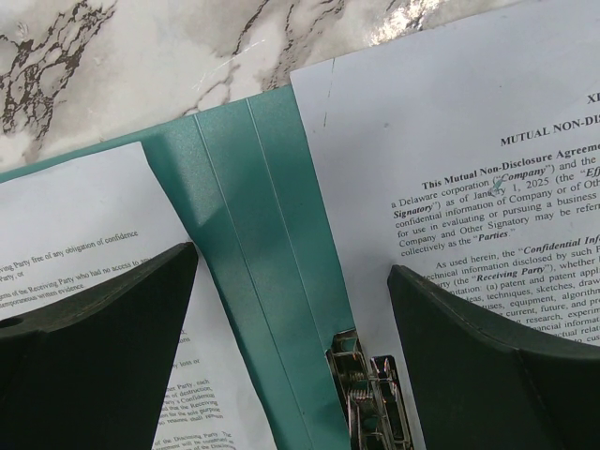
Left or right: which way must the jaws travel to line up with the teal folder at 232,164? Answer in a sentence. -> To center on the teal folder at 232,164, the arm must translate left.
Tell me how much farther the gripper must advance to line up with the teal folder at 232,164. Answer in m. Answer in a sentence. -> The gripper's remaining advance to be level with the teal folder at 232,164 is 0.030 meters.
